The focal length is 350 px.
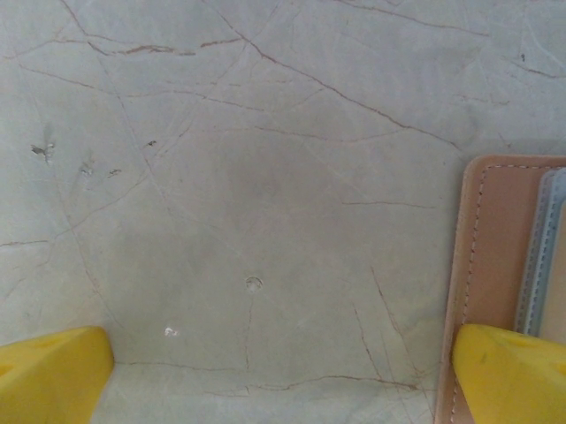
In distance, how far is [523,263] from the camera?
0.294 ft

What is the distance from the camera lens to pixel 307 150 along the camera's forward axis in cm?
8.6

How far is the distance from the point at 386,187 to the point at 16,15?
0.318 ft

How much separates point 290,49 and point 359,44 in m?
0.017

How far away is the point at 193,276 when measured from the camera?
9.1cm

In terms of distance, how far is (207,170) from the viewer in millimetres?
87

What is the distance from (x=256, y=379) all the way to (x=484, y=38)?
4.16 inches

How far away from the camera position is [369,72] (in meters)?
0.084

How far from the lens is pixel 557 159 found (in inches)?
3.40

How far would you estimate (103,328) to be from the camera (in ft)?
0.301

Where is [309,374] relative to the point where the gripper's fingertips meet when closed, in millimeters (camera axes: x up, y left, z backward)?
(-10, -8, -3)

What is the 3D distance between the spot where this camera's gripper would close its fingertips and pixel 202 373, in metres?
0.024

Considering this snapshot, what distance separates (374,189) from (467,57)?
3.9 cm

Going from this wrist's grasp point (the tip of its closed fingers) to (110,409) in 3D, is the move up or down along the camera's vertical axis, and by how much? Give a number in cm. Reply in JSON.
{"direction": "down", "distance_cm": 2.0}

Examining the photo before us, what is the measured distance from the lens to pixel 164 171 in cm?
8.6

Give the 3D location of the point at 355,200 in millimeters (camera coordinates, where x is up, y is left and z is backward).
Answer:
(3, -20, -89)

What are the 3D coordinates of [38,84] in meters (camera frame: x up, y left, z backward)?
(0.031, 0.057, -0.082)

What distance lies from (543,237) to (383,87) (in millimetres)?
56

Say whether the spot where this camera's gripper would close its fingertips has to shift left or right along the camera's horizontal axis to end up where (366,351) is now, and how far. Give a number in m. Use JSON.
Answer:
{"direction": "right", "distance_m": 0.024}

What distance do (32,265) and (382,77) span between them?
10.1 cm

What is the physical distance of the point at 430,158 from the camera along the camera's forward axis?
0.287 ft

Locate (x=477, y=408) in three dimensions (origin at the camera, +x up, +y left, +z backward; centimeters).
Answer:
(-4.7, -4.8, -8.3)
